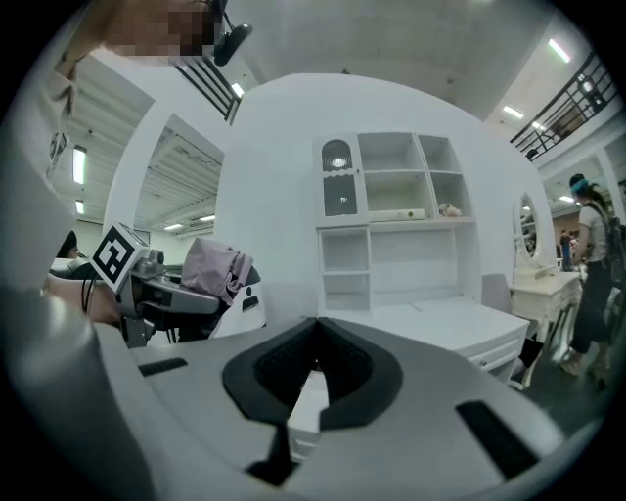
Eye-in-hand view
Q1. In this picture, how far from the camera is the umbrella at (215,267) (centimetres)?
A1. approximately 17.3 cm

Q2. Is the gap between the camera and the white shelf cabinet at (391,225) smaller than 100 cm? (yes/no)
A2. yes

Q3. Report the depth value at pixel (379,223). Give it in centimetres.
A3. approximately 73.5 cm

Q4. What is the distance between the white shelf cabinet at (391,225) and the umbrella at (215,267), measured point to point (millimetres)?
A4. approximately 808 mm

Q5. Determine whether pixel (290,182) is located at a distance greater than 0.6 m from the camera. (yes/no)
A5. yes

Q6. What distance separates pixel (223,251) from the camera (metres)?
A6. approximately 0.185 m

